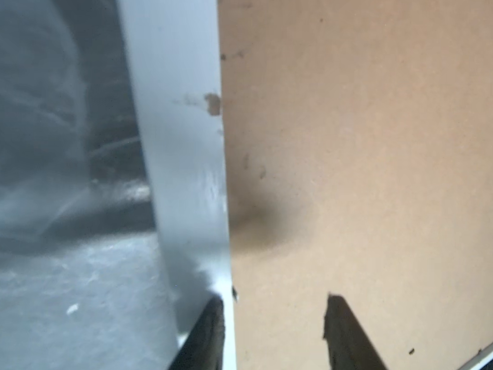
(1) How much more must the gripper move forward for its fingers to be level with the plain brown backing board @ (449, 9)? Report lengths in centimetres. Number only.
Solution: 4.8
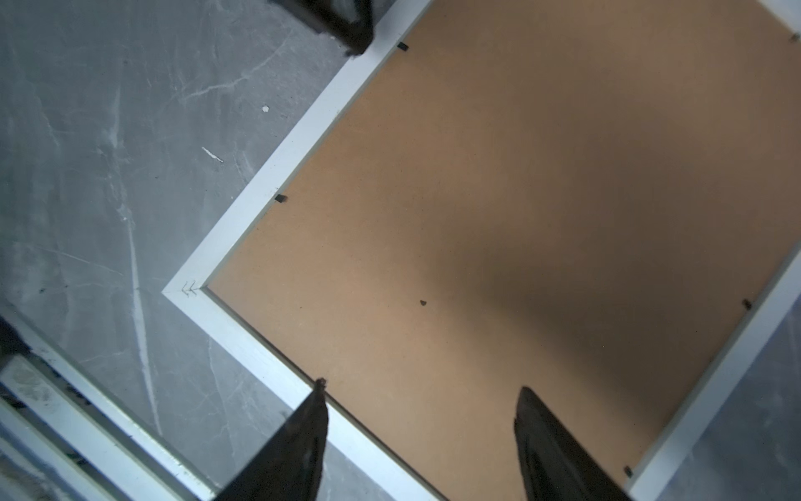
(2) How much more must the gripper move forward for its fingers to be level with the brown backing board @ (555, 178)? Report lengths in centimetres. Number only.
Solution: 13.1
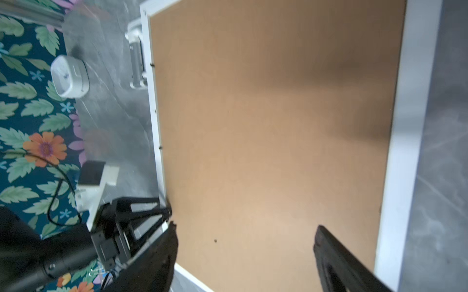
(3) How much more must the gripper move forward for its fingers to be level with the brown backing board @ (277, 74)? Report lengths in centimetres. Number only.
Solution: 12.4
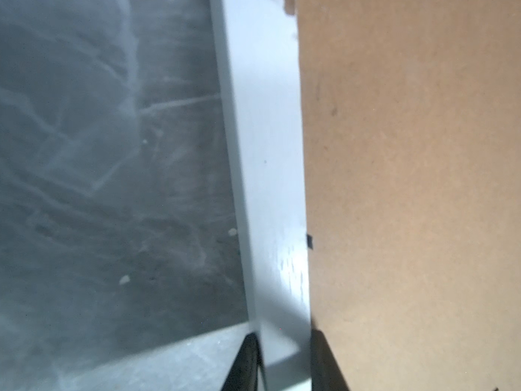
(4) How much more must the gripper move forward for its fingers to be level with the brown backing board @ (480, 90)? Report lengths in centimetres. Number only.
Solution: 3.4
